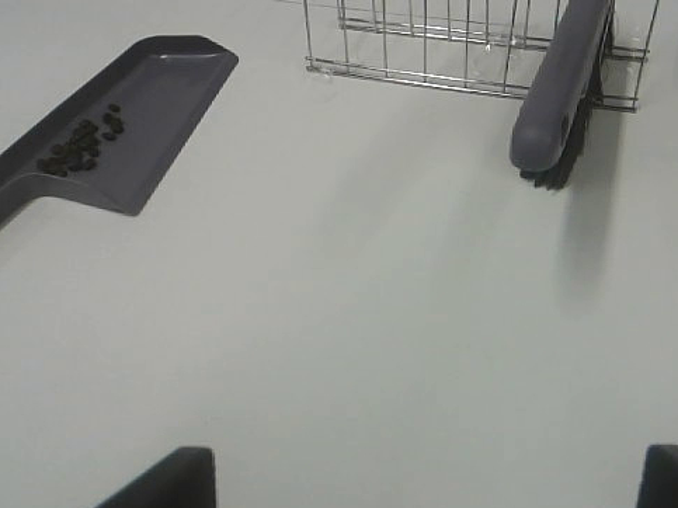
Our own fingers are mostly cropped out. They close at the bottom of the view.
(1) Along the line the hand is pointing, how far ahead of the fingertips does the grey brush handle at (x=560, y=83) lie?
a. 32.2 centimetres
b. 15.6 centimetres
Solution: a
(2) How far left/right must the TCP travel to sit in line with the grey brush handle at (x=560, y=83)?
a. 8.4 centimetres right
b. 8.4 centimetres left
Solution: a
